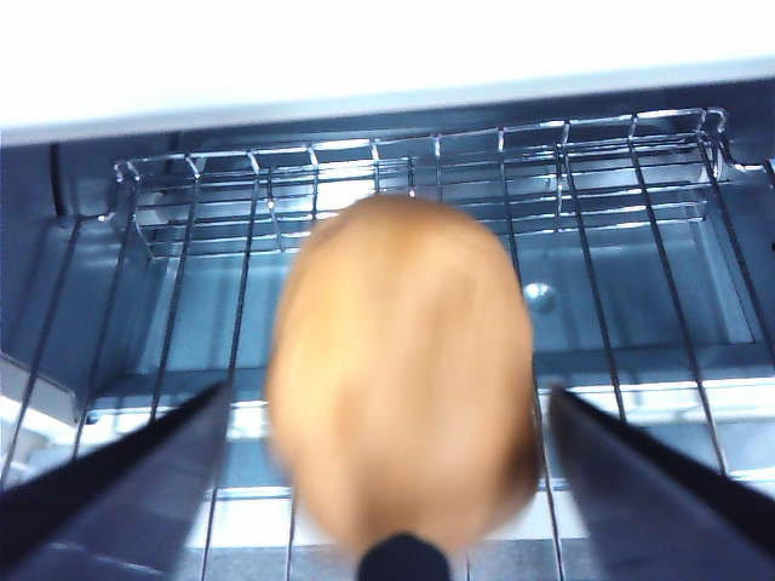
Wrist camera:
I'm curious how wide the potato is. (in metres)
0.043
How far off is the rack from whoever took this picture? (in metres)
0.251
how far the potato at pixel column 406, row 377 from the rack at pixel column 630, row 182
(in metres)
0.210
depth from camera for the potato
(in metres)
0.080
